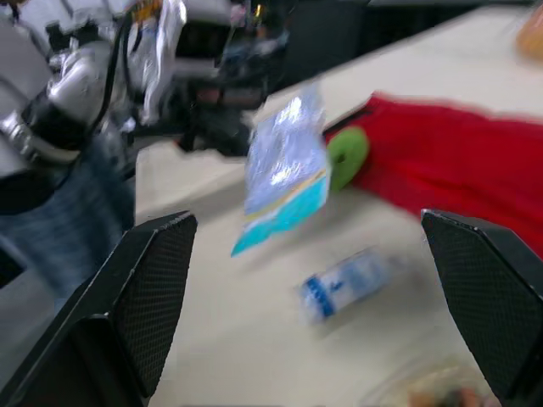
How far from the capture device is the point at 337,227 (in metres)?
0.307

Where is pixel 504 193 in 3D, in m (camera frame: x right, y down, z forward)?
(0.189, -0.007, 0.268)

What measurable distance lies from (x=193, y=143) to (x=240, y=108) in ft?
0.163

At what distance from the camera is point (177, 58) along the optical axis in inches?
9.55

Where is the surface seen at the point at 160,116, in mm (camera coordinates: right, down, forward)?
(-90, -69, 265)

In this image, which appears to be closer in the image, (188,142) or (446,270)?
(446,270)

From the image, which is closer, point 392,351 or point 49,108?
point 392,351

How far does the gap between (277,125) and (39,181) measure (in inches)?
11.00

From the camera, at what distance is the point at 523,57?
0.469 meters

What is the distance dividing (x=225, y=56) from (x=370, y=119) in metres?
0.238

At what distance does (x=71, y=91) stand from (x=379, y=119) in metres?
0.341

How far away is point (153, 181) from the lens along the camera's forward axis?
48.9 centimetres

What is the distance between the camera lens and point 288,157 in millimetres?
184

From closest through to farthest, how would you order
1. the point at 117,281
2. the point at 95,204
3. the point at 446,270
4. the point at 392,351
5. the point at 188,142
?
the point at 117,281, the point at 446,270, the point at 392,351, the point at 188,142, the point at 95,204

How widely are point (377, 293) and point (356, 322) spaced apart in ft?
0.093

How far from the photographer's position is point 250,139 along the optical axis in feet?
0.939

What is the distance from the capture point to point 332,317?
0.775 feet

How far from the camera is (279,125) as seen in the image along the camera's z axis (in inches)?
7.88

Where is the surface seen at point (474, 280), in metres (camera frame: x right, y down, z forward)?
(0.046, 0.018, 0.075)

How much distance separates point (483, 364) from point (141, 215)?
41.0 cm

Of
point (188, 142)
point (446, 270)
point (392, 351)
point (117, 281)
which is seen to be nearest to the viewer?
point (117, 281)

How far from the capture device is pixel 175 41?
234 millimetres

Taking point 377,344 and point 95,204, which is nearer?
point 377,344
